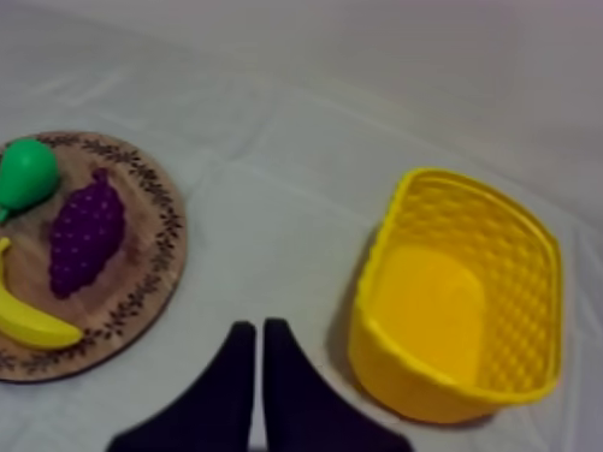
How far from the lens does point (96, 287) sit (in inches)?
15.32

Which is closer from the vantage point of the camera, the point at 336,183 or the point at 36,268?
the point at 36,268

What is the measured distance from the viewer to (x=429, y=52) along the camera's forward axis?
56.6cm

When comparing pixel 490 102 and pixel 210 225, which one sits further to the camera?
pixel 490 102

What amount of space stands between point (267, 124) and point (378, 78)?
0.562 ft

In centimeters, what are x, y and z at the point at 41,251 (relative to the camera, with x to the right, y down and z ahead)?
(-25.0, 2.5, 40.1)

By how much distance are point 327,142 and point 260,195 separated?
129 mm

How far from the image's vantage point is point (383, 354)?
31.0cm

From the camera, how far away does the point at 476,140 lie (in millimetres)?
615

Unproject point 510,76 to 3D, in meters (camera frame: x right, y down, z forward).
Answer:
(0.274, -0.194, 0.544)

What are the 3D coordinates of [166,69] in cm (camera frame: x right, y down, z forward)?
(-18.8, -22.1, 61.2)

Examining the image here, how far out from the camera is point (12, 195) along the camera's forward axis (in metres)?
0.40

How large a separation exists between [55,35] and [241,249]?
0.50 m

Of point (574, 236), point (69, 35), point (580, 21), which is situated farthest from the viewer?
point (69, 35)

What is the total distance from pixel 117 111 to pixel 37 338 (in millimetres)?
323

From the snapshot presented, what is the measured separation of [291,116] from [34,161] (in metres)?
0.33

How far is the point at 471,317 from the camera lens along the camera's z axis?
458 mm

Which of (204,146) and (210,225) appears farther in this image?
(204,146)

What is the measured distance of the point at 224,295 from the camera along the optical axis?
0.42 m

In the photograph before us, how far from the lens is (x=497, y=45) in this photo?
0.53m

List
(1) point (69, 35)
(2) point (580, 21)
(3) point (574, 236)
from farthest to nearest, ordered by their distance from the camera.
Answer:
1. (1) point (69, 35)
2. (3) point (574, 236)
3. (2) point (580, 21)

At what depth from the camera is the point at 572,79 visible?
0.51 meters

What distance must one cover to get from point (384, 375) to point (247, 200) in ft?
0.80
